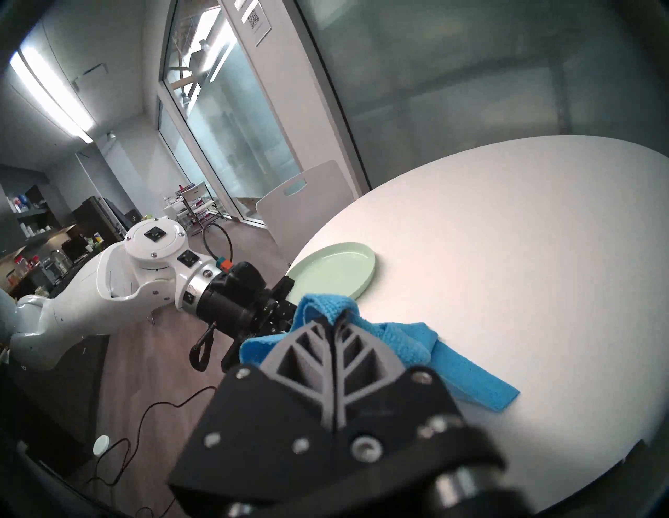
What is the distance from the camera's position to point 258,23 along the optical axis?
3.698 feet

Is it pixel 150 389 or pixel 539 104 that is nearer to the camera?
pixel 539 104

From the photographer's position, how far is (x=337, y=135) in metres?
1.260

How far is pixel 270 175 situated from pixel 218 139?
1060 mm

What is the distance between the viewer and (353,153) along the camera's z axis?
132.7 cm

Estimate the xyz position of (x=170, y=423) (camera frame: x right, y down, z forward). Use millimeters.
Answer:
(-921, 984, 1257)

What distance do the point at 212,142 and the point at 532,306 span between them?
3.729 metres

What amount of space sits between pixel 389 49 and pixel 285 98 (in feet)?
2.347

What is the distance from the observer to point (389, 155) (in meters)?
1.204

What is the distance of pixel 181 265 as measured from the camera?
292mm

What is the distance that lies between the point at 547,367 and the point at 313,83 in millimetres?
1350

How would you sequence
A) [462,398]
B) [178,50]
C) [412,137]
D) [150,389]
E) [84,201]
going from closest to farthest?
[462,398] < [412,137] < [150,389] < [178,50] < [84,201]

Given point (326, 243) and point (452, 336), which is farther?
point (326, 243)

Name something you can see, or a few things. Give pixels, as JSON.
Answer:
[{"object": "cloth", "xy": [409, 340]}]

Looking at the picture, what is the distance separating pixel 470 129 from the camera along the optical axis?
846mm

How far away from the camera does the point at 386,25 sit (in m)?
0.800

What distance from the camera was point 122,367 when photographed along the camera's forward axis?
193.4 cm

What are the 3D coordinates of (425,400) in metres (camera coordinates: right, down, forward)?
(0.025, 0.039, 0.063)
